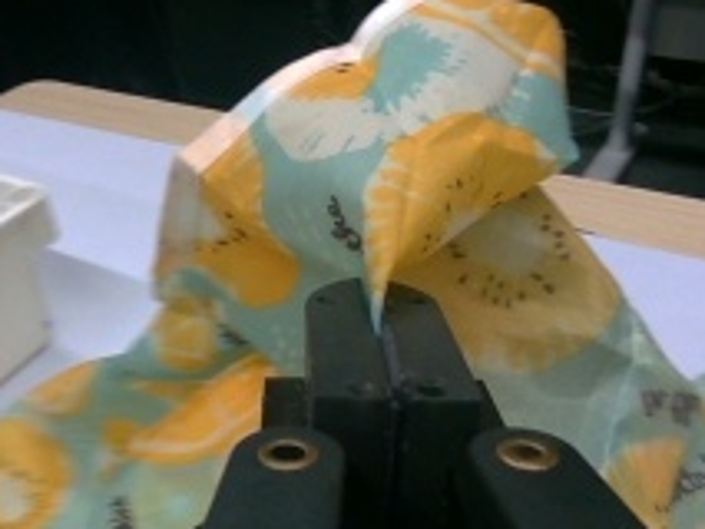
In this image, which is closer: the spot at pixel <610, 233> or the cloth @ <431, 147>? The cloth @ <431, 147>.
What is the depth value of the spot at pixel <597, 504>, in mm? 65 millimeters.
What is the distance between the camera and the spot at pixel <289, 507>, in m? 0.063 meters.
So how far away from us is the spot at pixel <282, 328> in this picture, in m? 0.169 meters.
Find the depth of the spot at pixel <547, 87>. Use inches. 5.1 inches.
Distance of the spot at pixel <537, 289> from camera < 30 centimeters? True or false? True.
